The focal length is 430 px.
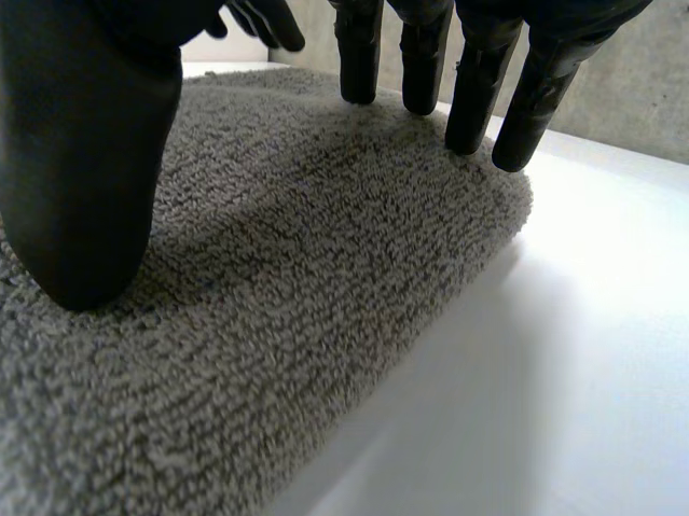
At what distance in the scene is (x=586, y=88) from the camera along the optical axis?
53.8 cm

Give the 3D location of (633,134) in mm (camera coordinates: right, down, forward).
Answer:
(356, -153, 520)

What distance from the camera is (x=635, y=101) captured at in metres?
0.509

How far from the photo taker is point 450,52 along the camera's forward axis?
63.5 cm

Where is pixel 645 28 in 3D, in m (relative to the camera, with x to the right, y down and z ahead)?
(0.343, -0.262, 0.482)

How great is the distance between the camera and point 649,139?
1.680 ft

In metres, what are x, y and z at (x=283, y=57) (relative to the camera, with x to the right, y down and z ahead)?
(-0.125, -0.408, 0.855)

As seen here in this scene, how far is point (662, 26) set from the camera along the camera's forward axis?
0.473 m

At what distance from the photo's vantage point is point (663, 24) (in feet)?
1.548

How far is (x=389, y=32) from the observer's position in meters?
0.689

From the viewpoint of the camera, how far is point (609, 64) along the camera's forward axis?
514 mm

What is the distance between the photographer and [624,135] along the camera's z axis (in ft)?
1.727
